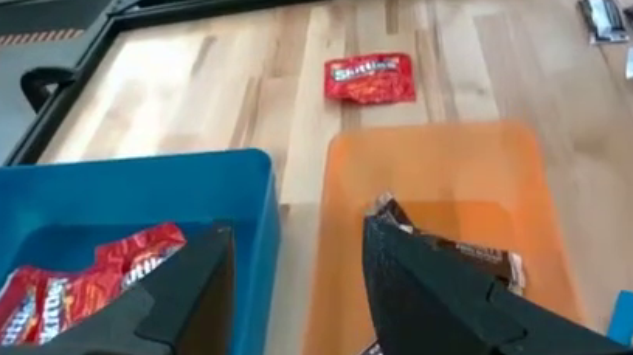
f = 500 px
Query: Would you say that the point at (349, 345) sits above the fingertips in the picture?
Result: no
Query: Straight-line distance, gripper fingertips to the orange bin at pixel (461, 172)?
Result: about 27.6 centimetres
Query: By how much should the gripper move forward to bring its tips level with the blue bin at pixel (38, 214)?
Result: about 30.0 centimetres
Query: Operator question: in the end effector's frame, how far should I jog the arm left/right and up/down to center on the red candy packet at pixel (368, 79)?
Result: right by 9.6 centimetres, down by 4.3 centimetres
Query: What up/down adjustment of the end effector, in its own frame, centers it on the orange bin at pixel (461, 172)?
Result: down by 7.8 centimetres
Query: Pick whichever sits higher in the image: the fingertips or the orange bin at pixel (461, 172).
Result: the orange bin at pixel (461, 172)
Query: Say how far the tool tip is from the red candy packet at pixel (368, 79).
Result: about 38.8 centimetres
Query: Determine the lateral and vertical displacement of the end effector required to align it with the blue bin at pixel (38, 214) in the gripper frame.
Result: left by 20.3 centimetres, down by 14.8 centimetres
